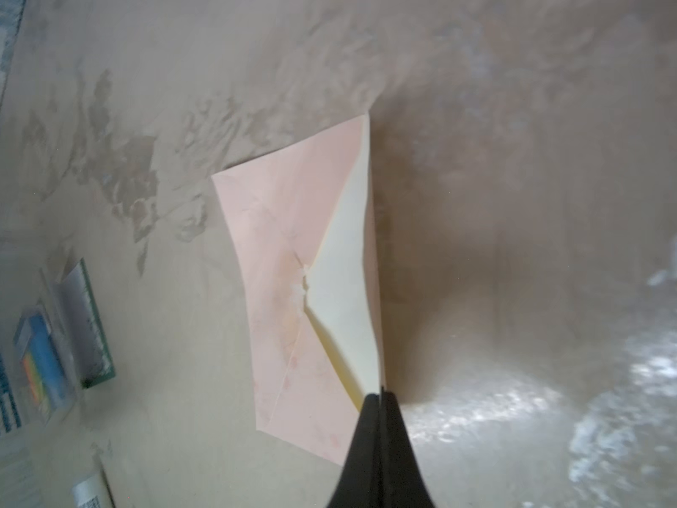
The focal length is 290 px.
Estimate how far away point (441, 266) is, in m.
0.133
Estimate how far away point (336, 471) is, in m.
0.176
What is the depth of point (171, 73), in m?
0.210
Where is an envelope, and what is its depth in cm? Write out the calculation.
Position in the image: (295, 198)
Opposite edges: (290, 146), (308, 451)
Apparent size = √((308 - 290)² + (451 - 146)²) = 306 px
Real size ≈ 17.7 cm
Distance from the camera = focal length · real size / apparent size = 290 · 17.7 / 306 = 16.8 cm
